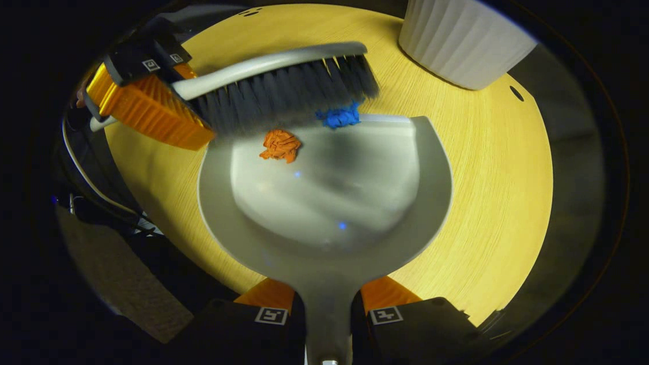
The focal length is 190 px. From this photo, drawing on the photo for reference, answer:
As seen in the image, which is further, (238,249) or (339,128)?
(339,128)

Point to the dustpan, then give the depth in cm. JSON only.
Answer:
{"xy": [325, 201], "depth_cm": 16.3}

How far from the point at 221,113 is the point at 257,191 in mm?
89

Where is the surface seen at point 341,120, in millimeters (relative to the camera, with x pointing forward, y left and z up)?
(158, -15, 64)

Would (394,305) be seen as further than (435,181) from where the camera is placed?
No

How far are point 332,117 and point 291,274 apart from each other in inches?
5.90

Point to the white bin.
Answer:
(461,40)

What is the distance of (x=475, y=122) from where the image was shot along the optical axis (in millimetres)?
178

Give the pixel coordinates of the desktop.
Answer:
(498,189)

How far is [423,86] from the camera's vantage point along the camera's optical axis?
0.632 feet

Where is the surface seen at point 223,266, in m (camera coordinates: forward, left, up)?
(0.164, 0.113, -0.106)

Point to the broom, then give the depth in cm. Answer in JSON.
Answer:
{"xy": [279, 88], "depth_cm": 10.4}

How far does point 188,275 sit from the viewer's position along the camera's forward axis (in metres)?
0.16

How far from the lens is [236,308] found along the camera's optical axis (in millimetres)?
61

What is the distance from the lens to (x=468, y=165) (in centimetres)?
16.9

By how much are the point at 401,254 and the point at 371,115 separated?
14.3 centimetres

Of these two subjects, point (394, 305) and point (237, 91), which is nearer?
point (394, 305)

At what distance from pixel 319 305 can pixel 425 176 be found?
0.14 m

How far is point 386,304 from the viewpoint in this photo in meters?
0.07

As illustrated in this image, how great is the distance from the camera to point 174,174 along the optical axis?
0.606 ft

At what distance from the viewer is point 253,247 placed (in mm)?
129
